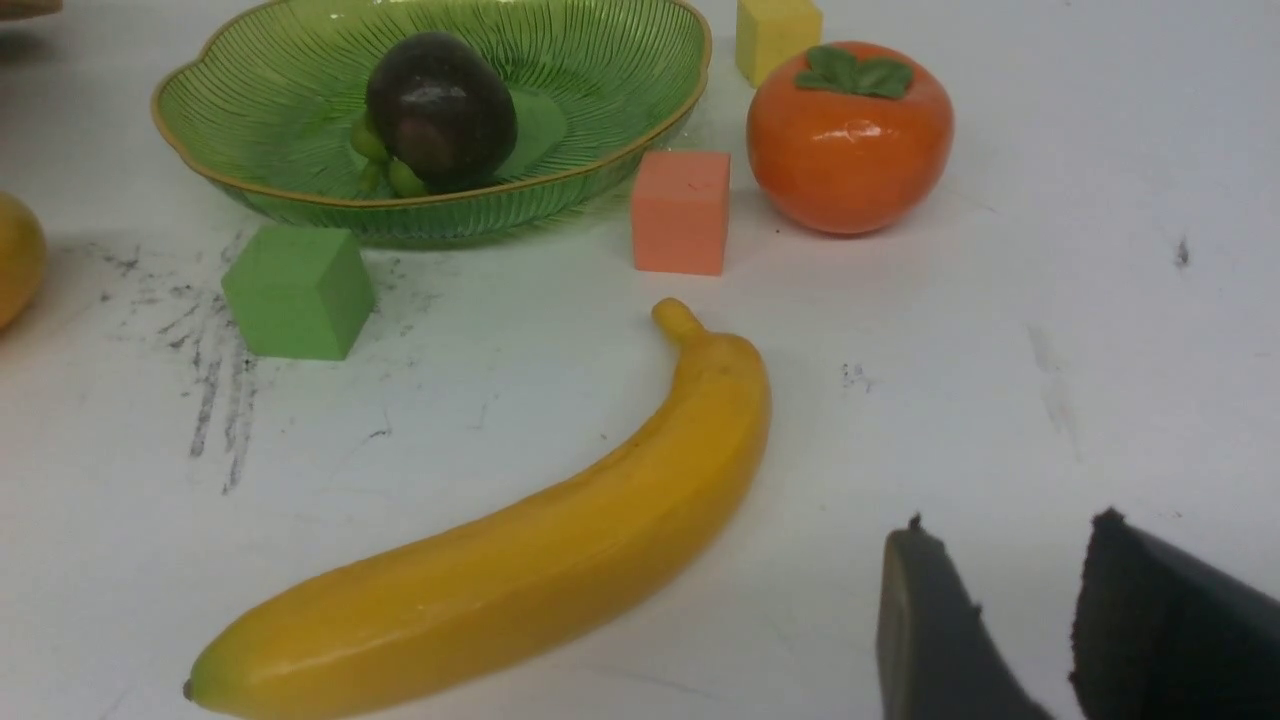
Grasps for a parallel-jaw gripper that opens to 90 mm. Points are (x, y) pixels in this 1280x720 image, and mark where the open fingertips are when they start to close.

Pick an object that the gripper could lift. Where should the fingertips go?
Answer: [[219, 303], [408, 316]]

